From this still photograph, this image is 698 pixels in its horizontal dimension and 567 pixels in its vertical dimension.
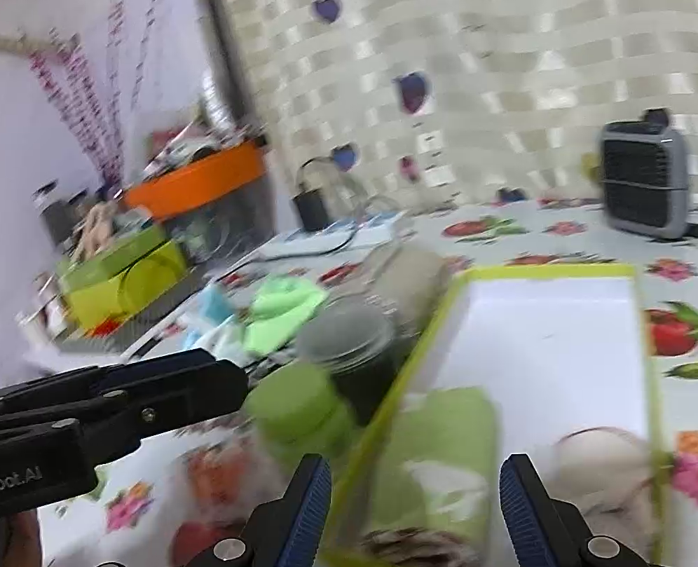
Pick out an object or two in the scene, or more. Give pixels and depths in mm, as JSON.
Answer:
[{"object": "folded green cloth", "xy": [442, 455], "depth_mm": 195}, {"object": "shallow box", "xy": [554, 335], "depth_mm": 301}]

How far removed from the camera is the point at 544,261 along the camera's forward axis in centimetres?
42.7

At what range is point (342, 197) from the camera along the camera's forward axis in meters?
0.782

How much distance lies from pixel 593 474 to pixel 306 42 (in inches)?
28.98

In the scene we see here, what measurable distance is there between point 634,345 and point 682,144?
0.857 ft

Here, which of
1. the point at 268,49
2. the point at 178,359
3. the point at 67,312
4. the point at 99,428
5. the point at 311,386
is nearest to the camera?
the point at 99,428

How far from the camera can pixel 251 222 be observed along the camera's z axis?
88.4cm

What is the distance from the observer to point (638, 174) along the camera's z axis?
39.2 centimetres

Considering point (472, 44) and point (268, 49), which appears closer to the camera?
point (472, 44)

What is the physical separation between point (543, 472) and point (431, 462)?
65mm

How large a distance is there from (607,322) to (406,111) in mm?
468

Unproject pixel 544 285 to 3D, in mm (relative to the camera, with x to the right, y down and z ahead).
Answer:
(167, -2, 345)

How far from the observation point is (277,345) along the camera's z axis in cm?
38.4

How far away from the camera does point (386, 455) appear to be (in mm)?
207

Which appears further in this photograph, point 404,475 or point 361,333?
point 361,333

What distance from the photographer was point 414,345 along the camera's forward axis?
30.9 centimetres

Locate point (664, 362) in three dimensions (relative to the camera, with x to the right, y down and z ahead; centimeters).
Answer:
(21.4, 4.7, 23.3)

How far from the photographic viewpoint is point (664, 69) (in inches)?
16.32
